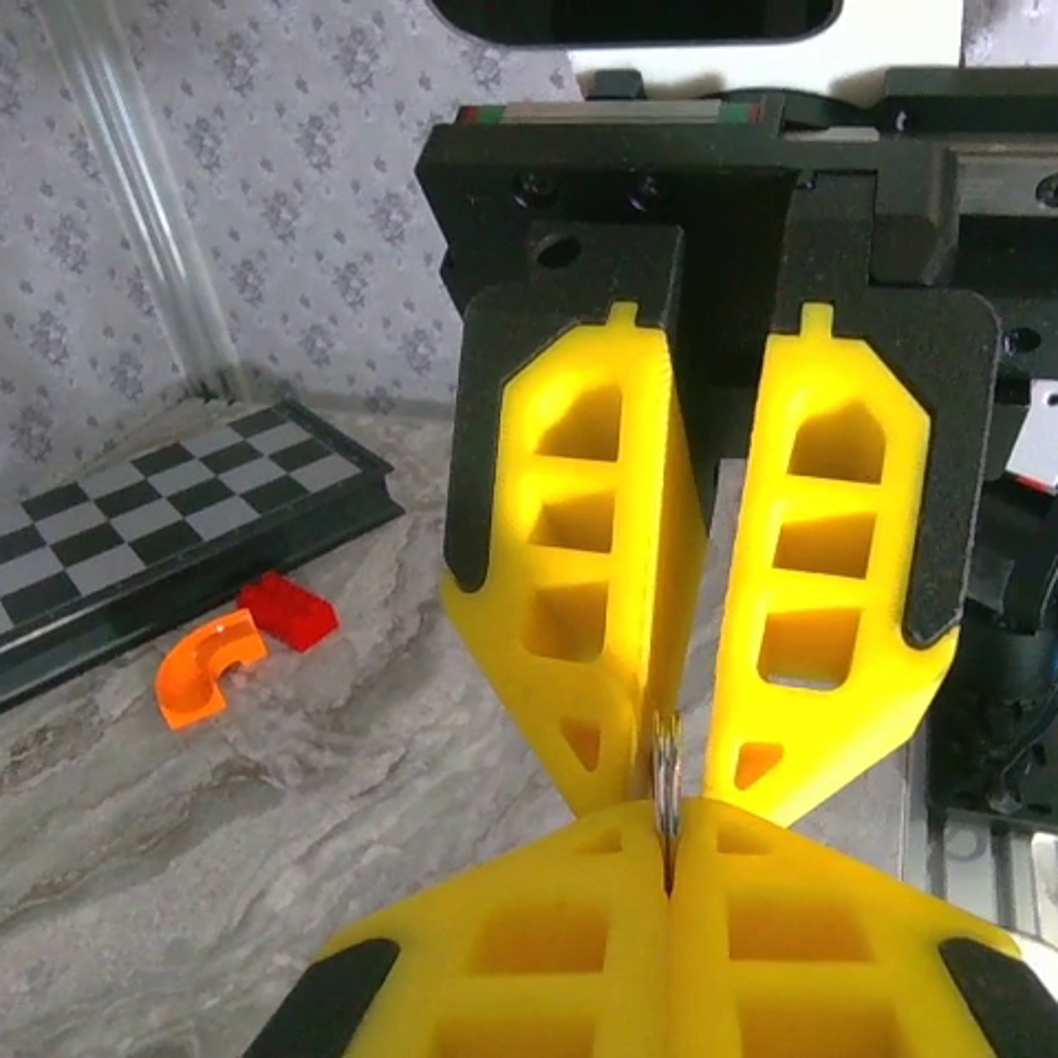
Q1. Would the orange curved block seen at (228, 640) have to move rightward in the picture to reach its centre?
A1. yes

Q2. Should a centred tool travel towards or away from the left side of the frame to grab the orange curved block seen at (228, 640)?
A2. towards

